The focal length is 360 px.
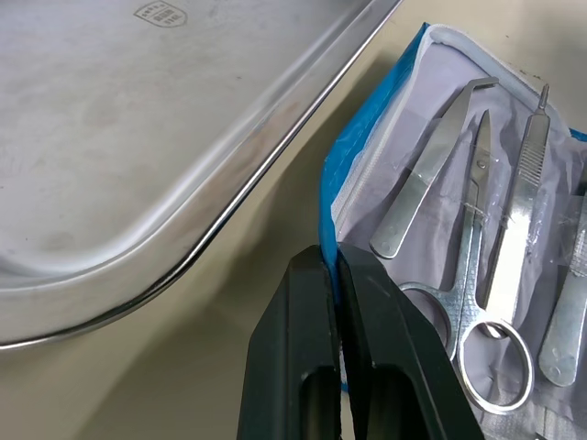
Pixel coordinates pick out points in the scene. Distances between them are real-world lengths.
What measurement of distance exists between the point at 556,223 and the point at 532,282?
0.098 ft

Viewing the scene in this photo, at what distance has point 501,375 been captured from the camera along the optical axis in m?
0.105

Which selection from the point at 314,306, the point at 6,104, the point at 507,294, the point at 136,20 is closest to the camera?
the point at 314,306

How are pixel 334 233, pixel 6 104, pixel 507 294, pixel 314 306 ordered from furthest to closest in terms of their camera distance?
pixel 6 104
pixel 507 294
pixel 334 233
pixel 314 306

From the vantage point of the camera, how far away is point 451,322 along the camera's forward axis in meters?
0.108

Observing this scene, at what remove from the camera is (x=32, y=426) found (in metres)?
0.086

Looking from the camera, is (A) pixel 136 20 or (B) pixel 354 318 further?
(A) pixel 136 20

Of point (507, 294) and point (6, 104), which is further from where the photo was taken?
point (6, 104)

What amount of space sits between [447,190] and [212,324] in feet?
0.311

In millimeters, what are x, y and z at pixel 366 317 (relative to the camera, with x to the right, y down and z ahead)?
(13, 18, 66)

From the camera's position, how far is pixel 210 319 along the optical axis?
4.13 inches

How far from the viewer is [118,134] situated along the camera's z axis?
0.457 feet

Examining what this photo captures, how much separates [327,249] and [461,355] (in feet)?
0.176

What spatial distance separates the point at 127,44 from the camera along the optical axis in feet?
0.564

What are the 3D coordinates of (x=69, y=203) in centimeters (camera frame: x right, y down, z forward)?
(-7.6, -0.5, 12.0)

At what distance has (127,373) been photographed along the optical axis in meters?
0.094

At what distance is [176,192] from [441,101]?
121 mm

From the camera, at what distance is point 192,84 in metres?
0.161

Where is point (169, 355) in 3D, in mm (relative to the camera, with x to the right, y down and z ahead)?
(-35, 37, 98)

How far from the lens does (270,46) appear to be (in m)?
0.185

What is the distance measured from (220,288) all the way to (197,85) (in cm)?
9.8

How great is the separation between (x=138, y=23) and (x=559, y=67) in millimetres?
246
